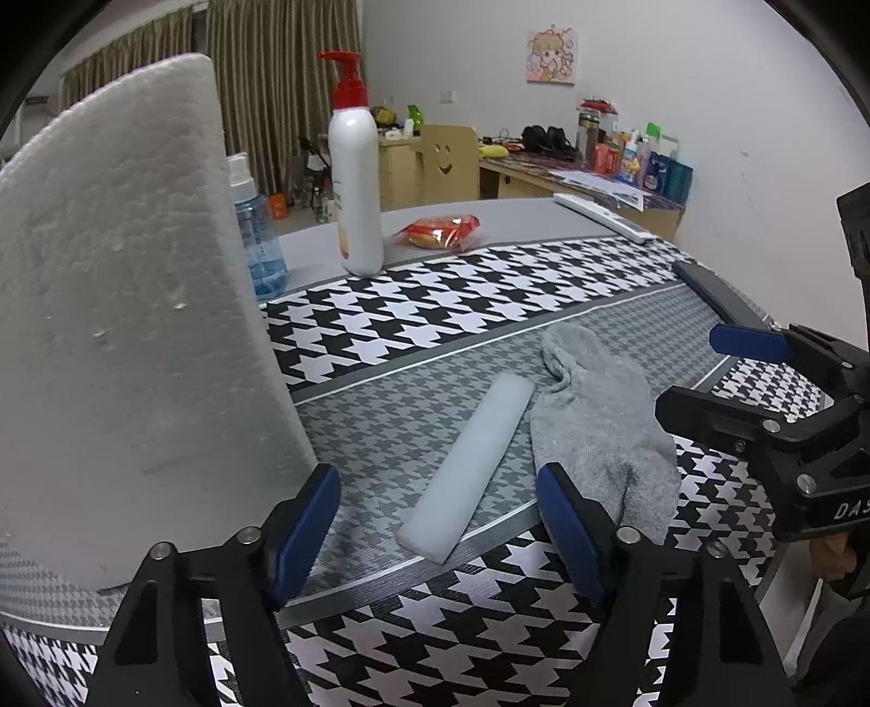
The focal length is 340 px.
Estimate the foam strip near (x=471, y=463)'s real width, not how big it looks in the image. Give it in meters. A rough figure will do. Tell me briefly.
Around 0.02 m across.

